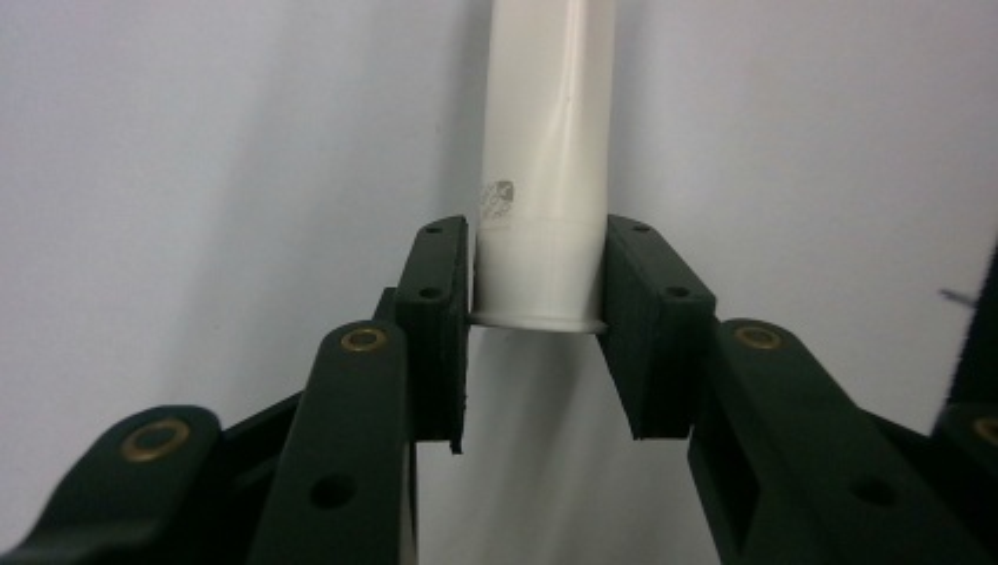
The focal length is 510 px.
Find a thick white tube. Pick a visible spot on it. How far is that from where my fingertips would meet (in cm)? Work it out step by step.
Where the fingertips would meet: pixel (521, 260), depth ≈ 10.8 cm
Thick white tube: pixel (542, 229), depth ≈ 8.0 cm
Forward = object depth − fingertip depth = 8.0 − 10.8 = -2.8 cm
Right of the fingertips ≈ 0.2 cm
Down from the fingertips ≈ -0.4 cm
Distance = √(forward² + right² + down²) = √((-2.8)² + 0.2² + (-0.4)²) = 2.8 cm
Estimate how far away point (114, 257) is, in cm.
12.9
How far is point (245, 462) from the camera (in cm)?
6.4
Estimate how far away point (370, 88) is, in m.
0.13
